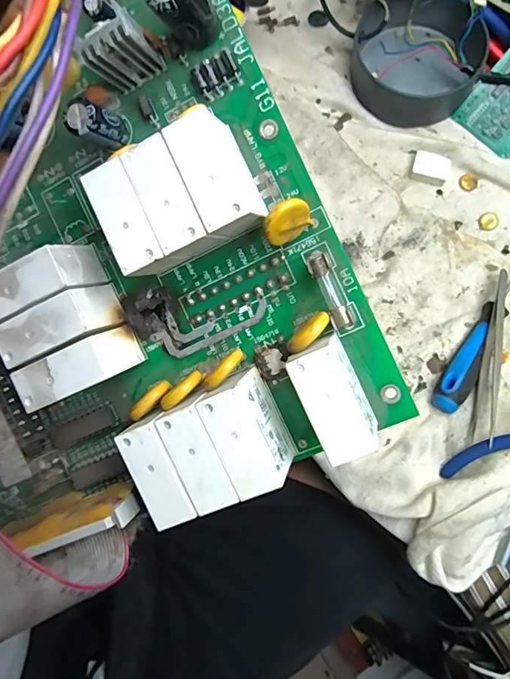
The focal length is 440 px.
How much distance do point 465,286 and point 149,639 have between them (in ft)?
1.23

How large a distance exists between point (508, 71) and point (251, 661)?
51.6 centimetres

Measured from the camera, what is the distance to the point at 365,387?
0.13 m

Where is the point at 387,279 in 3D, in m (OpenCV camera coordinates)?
(0.103, -0.047, 0.331)

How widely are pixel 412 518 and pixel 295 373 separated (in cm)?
25.5

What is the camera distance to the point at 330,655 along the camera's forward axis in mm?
935

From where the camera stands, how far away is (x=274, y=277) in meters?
0.13

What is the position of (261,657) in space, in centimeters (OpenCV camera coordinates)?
(0.7, 24.7, 37.3)

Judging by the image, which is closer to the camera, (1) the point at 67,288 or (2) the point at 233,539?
(1) the point at 67,288

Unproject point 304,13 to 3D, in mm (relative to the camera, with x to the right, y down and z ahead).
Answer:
(46, -306, 383)

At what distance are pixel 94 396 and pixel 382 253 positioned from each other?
26.2 cm

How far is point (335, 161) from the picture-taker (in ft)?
1.15

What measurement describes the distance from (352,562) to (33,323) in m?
0.33

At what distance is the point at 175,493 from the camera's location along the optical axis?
128 millimetres

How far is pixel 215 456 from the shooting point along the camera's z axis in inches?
4.80

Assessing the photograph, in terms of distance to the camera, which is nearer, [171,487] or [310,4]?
[171,487]

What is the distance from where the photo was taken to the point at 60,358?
0.423ft

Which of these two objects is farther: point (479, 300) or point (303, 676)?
point (303, 676)

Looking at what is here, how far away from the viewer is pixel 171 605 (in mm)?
390

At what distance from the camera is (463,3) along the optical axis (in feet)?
1.09

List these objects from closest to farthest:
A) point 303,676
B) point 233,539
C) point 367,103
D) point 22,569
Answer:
point 22,569
point 367,103
point 233,539
point 303,676

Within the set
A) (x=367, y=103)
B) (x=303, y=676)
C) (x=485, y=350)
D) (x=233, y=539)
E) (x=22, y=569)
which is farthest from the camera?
(x=303, y=676)

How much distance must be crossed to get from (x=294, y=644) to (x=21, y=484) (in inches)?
11.89
